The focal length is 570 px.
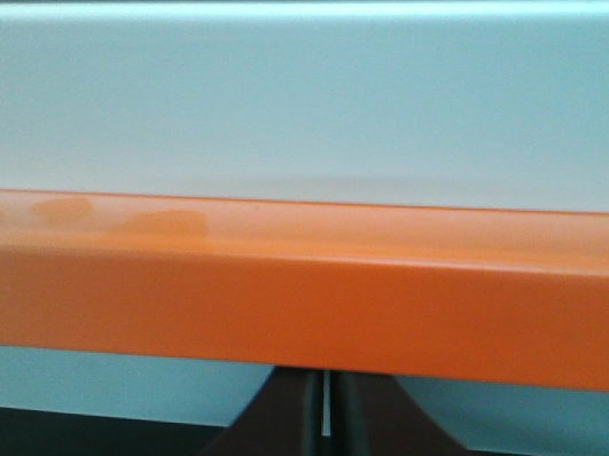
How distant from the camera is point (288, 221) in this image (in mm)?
103

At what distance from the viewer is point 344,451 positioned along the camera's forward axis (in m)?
0.08

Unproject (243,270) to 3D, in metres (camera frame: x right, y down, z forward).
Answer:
(-0.009, 0.007, 0.088)

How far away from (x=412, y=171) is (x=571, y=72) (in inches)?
1.23

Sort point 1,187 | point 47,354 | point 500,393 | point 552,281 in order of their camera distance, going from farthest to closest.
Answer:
point 47,354 → point 500,393 → point 1,187 → point 552,281

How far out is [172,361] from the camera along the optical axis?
183 mm

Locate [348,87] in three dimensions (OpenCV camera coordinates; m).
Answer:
(0.008, -0.025, 0.102)

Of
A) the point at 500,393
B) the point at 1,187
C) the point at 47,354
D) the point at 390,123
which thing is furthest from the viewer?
the point at 47,354

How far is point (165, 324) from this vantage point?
0.09m

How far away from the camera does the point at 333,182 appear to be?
11.1 cm

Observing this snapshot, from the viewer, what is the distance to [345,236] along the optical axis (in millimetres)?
94

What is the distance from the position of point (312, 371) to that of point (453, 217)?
0.124 ft

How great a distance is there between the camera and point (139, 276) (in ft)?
0.30

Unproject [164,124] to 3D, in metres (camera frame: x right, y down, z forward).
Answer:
(-0.027, -0.020, 0.112)

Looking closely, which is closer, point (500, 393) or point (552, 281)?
point (552, 281)

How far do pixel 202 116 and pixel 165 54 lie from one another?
0.042 ft

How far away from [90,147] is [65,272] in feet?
0.11

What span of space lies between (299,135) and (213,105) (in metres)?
0.02

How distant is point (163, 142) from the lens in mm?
114

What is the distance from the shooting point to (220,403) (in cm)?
18.5

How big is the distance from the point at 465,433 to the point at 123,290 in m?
0.11

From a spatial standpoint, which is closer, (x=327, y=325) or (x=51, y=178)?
(x=327, y=325)

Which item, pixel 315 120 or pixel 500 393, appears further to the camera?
pixel 500 393
